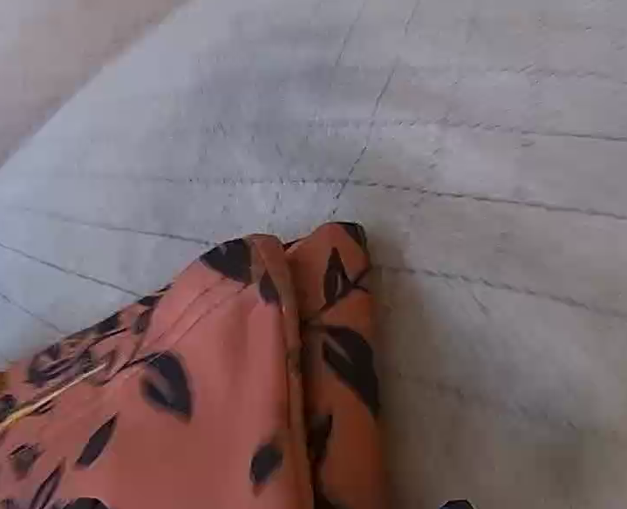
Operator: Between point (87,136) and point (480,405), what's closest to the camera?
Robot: Point (480,405)
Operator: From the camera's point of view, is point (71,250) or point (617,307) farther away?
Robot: Point (71,250)
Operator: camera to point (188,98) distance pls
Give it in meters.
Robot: 0.329m
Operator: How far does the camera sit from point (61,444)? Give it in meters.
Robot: 0.177m
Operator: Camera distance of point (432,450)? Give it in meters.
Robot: 0.143m
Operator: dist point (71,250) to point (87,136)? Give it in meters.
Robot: 0.128m
